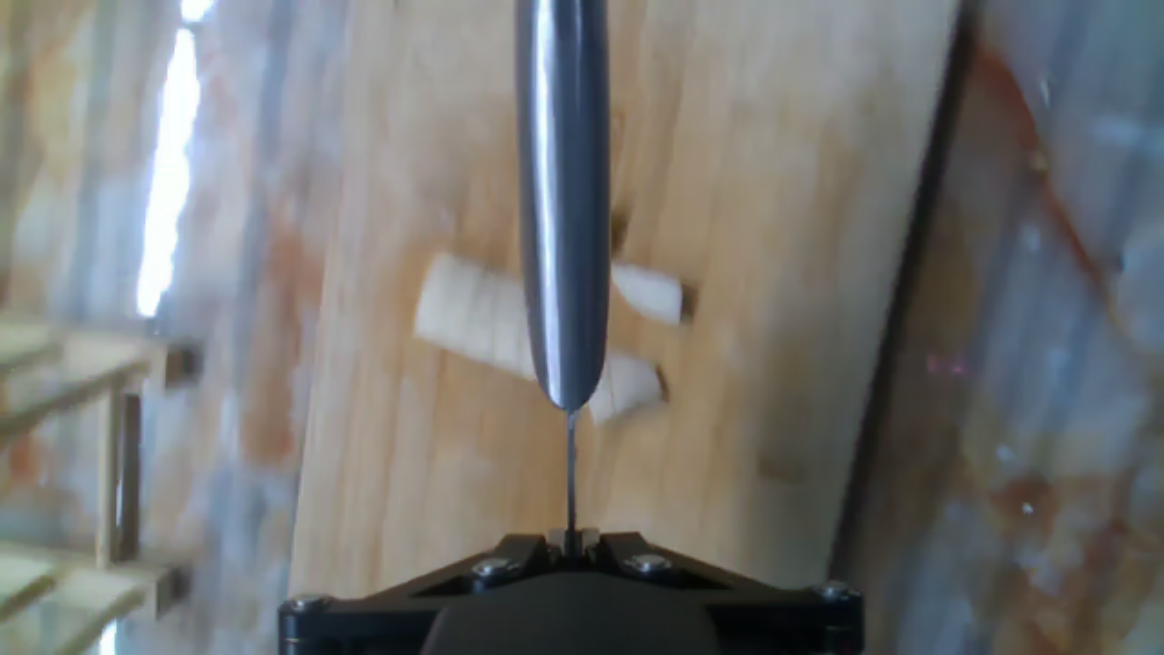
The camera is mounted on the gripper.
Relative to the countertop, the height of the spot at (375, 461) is 16 mm.
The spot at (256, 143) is 0 mm above the countertop.
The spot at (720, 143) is 17 mm above the countertop.
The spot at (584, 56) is 214 mm above the countertop.
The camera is 355 mm above the countertop.
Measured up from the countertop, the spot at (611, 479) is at 17 mm.
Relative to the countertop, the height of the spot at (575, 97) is 214 mm.
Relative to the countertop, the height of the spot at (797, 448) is 17 mm.
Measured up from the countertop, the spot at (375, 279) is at 16 mm.
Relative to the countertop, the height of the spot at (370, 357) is 16 mm.
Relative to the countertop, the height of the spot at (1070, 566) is 0 mm.
